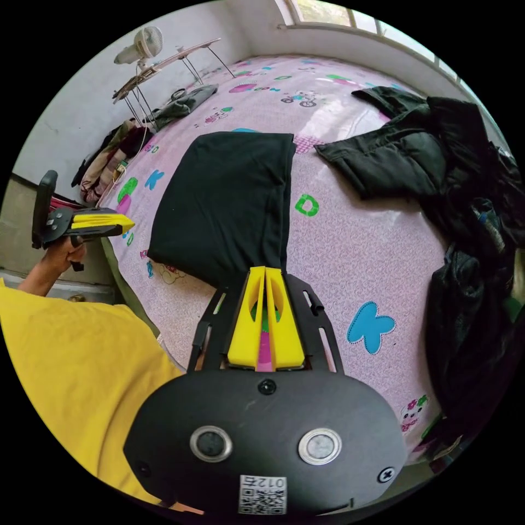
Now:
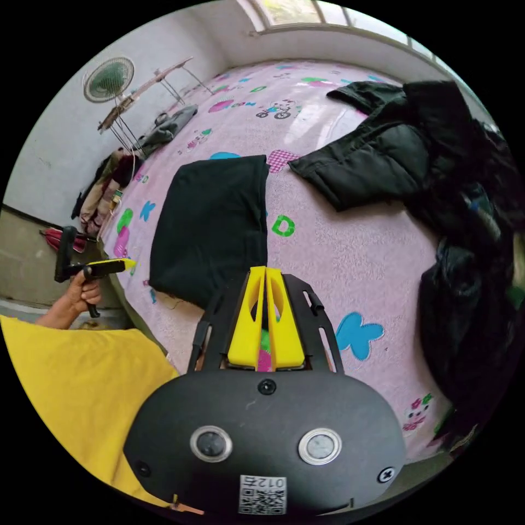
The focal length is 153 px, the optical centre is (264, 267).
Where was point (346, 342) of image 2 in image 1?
[360, 332]
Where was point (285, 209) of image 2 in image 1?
[309, 189]
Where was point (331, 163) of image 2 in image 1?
[357, 153]
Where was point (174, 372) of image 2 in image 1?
[165, 355]
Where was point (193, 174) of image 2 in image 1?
[213, 143]
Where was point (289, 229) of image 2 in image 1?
[312, 209]
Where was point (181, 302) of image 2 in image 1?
[181, 277]
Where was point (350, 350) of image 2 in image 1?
[362, 342]
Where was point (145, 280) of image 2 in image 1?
[143, 250]
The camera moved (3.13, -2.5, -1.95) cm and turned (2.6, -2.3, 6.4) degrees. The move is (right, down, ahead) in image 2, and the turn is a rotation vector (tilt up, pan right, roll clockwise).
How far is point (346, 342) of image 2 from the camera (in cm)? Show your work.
Same point in image 1: (360, 332)
Lens distortion: too large to triangulate
Estimated depth ≈ 18.1 cm
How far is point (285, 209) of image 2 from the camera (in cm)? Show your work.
Same point in image 1: (309, 189)
Lens distortion: too large to triangulate
Estimated depth ≈ 23.8 cm
